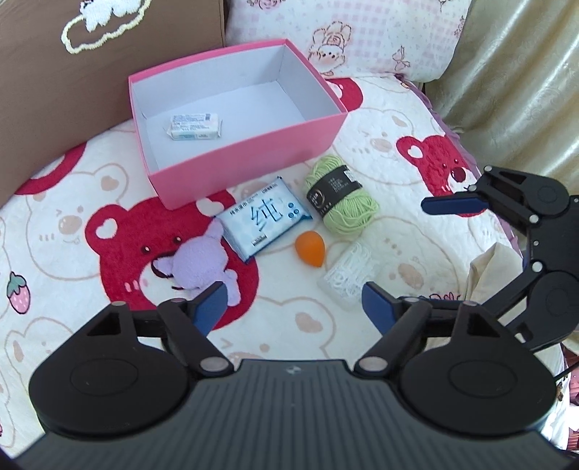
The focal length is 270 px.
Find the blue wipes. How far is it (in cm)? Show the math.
Location: (264, 226)
Endpoints: (226, 242), (294, 194)
Size in the image = sqrt((294 - 226)^2 + (242 - 194)^2) = 83 px
Actual size: about 12.2 cm
Distance = focal length * actual size / size in the image = 270 * 12.2 / 83 = 39.7 cm
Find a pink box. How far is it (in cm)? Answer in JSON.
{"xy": [231, 180], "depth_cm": 39.1}
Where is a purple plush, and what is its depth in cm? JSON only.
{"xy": [197, 265], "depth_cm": 32.2}
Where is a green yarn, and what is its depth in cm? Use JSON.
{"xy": [341, 197], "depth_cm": 36.2}
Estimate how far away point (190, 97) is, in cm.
43.6
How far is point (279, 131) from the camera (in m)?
0.33
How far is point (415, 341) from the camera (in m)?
0.07
